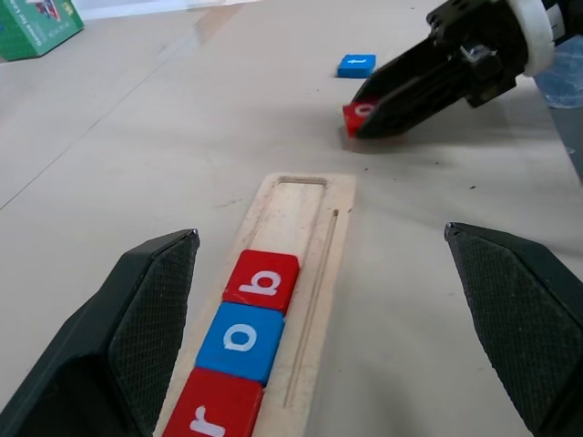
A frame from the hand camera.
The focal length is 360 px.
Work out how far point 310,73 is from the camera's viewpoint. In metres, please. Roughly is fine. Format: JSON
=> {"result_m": 0.35}
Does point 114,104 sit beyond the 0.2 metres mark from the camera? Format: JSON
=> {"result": true}
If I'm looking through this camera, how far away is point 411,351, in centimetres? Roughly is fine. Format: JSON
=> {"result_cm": 14}
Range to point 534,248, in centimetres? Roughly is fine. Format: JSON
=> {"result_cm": 7}
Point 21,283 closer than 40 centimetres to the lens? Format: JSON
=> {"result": true}
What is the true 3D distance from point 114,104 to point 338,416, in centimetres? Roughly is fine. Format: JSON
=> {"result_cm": 37}
